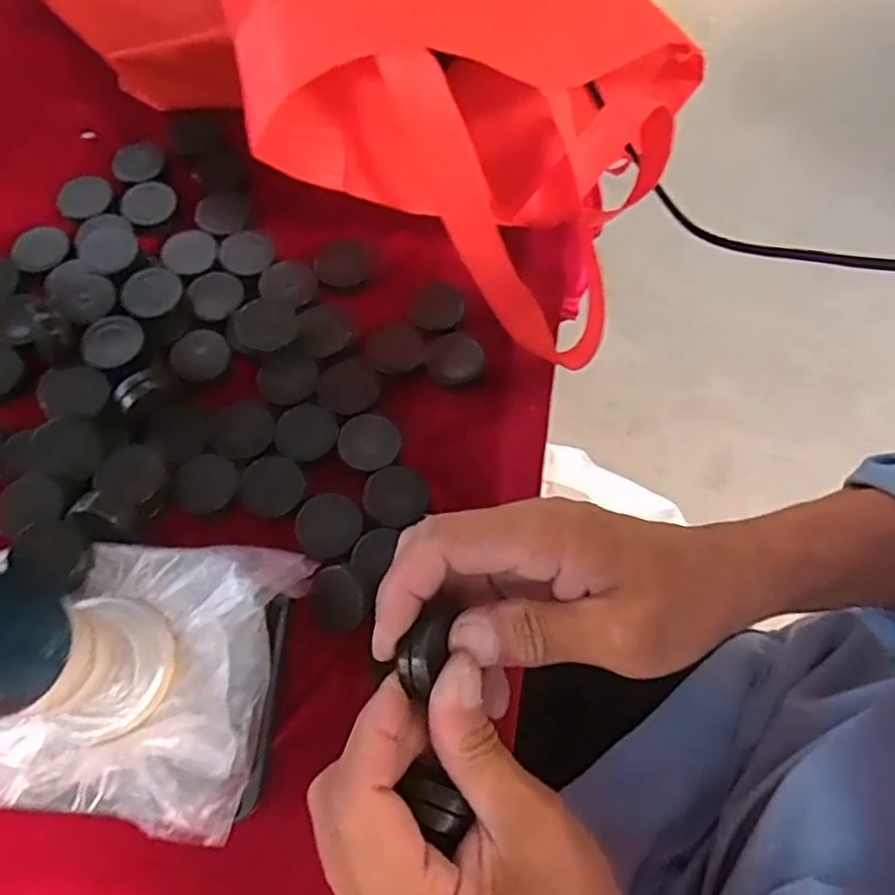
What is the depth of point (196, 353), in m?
0.368
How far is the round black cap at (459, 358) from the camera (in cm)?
38.9
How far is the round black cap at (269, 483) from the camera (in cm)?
35.2
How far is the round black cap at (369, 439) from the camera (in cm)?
36.1
